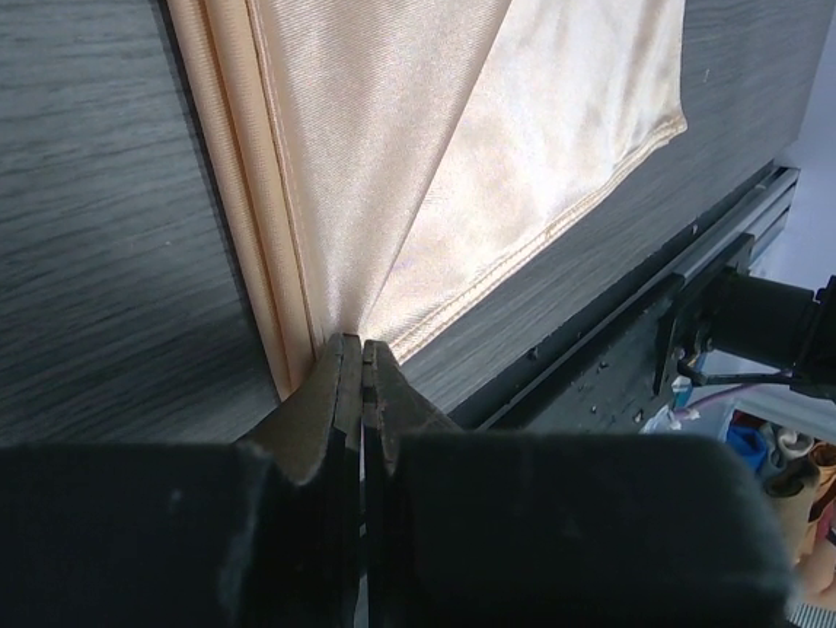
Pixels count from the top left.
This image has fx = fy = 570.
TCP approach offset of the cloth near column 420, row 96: 0.05 m.
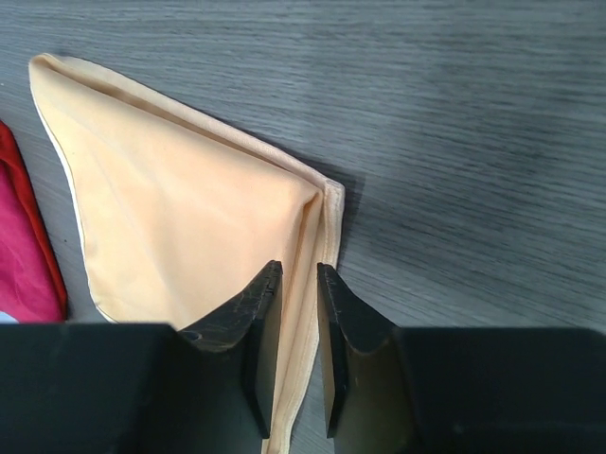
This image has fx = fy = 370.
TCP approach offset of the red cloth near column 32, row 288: 0.14 m.
